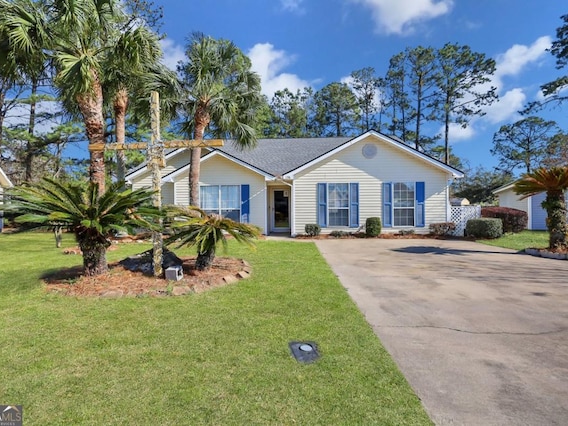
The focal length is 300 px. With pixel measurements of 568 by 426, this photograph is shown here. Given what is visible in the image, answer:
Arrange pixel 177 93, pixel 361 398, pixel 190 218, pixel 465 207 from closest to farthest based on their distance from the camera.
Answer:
pixel 361 398, pixel 190 218, pixel 177 93, pixel 465 207

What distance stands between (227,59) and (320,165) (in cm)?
630

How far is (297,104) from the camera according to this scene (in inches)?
1357

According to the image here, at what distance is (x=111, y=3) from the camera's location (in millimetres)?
8247

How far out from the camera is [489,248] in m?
10.6

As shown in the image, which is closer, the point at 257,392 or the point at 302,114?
the point at 257,392

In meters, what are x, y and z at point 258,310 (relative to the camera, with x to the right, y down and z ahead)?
(-0.36, 1.38, 4.25)

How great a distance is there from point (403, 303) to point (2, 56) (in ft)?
35.7

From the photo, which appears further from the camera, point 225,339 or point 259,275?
point 259,275

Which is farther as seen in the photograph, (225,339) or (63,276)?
(63,276)

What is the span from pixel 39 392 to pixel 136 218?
3.22 meters

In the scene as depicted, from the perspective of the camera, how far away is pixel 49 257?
27.5 feet

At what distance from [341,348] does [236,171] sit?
1264 cm

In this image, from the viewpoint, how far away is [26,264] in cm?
735

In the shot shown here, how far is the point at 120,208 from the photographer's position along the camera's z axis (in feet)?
17.1

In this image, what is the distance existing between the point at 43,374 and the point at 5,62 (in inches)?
346

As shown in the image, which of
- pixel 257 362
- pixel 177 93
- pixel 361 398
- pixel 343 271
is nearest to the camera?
pixel 361 398

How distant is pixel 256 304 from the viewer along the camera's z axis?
4.49m

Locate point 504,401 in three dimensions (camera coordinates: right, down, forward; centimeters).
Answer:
(171, 146, 235)

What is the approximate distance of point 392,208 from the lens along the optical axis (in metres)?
14.6

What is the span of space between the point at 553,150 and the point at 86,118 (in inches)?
1027

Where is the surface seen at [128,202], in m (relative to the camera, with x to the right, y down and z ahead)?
(-2.74, -0.19, 5.24)

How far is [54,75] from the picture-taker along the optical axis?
28.4 ft
